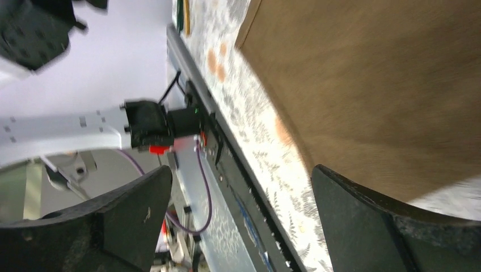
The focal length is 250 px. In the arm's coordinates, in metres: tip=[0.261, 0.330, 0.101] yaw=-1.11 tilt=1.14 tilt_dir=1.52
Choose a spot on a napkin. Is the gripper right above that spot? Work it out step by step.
Napkin: pixel (368, 85)
Spot straight below the gripper: (347, 139)
Offset right in the picture ≈ 0.006 m
Offset up in the picture ≈ 0.043 m
Picture right, in the arm's axes = (cos(yaw), sin(yaw)) = (cos(-1.11), sin(-1.11)) = (0.445, -0.896)
Picture up, in the arm's axes = (-sin(yaw), cos(yaw)) = (0.896, 0.445)
Move = offset right × picture right + offset up × picture up = 0.006 × (0.445, -0.896) + 0.043 × (0.896, 0.445) = (0.041, 0.014) m
Target = tip + move = (0.261, 0.330) + (0.041, 0.014) = (0.302, 0.344) m
Distance to move = √(0.041² + 0.014²) = 0.043 m
Lined up (within 0.02 m)? 0.043 ≥ 0.02, so no
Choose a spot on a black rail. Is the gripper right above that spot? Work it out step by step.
Black rail: pixel (227, 153)
Spot straight below the gripper: (347, 139)
Offset right in the picture ≈ -0.242 m
Offset up in the picture ≈ -0.121 m
Picture right, in the arm's axes = (cos(yaw), sin(yaw)) = (cos(-1.11), sin(-1.11)) = (0.445, -0.896)
Picture up, in the arm's axes = (-sin(yaw), cos(yaw)) = (0.896, 0.445)
Move = offset right × picture right + offset up × picture up = -0.242 × (0.445, -0.896) + (-0.121) × (0.896, 0.445) = (-0.216, 0.163) m
Target = tip + move = (0.261, 0.330) + (-0.216, 0.163) = (0.045, 0.493) m
Distance to move = √((-0.216)² + 0.163²) = 0.271 m
Lined up (within 0.02 m)? 0.271 ≥ 0.02, so no
